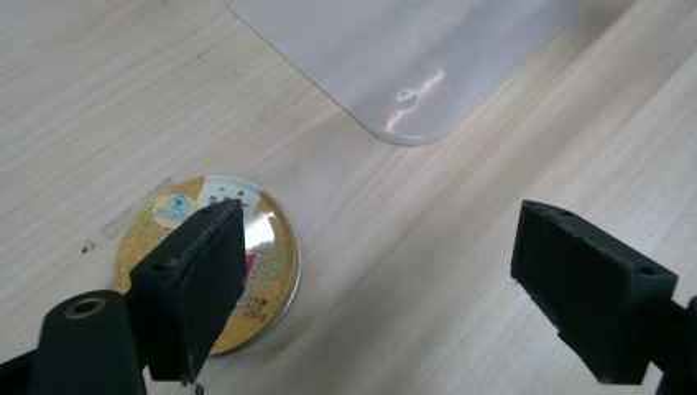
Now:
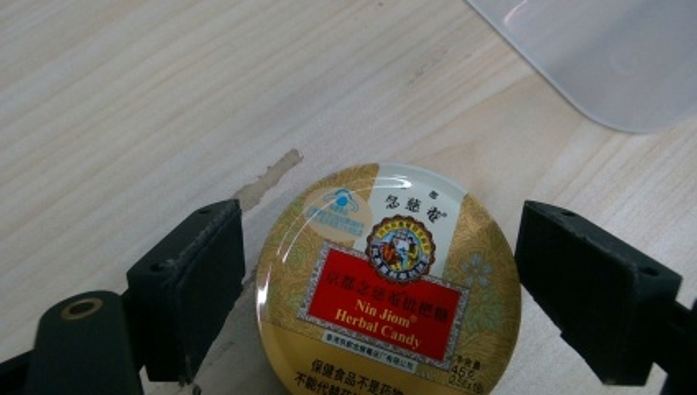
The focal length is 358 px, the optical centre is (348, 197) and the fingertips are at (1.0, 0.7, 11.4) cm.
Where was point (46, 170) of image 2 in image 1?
out of view
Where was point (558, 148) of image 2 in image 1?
[357, 161]
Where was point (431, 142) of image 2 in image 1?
[267, 164]
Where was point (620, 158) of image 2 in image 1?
[403, 163]
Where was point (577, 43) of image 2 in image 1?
[373, 88]
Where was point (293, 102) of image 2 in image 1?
[170, 146]
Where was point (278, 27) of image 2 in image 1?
[163, 95]
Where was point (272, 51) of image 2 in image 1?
[157, 112]
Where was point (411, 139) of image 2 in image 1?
[253, 163]
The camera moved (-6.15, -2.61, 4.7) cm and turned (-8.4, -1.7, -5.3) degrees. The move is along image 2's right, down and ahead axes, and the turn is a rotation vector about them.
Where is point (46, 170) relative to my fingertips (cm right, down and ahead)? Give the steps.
In image 1: out of view, so can't triangulate
Depth by eye ≈ 12.5 cm
Right of the camera ≈ -10.7 cm
Down from the camera ≈ -1.0 cm
Offset = (right, down, depth) - fingertips = (-10.7, -1.0, 12.5) - (1.0, 0.7, 11.4) = (-11.7, -1.7, 1.1) cm
Would closing now pinch that exact spot? no
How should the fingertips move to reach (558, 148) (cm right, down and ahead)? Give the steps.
In image 1: (357, 161)
Lens distortion: small
Corrected for the turn = (357, 161) rotated by (8.4, 1.7, 5.3) degrees = (374, 108)
Parallax in x = 374 - 558 = -184 px
Pixels from centre = 374 - 348 = 26 px
Depth = (focal length × move right - pixels from centre × move ahead) / parallax = (358 × (-6.15) - 26 × 4.7) / (-184) = (-2201.7 - 122.2) / (-184) = -2323.9 / (-184) = 12.6 cm
Right of the camera = (x - centre x) × depth / focal length = (558 - 348) × 12.6 / 358 = 7.4 cm
Down from the camera = (y - centre y) × depth / focal length = (148 - 197) × 12.6 / 358 = -1.7 cm
Offset = (right, down, depth) - fingertips = (7.4, -1.7, 12.6) - (1.0, 0.7, 11.4) = (6.4, -2.4, 1.2) cm
Would closing now pinch that exact spot? no
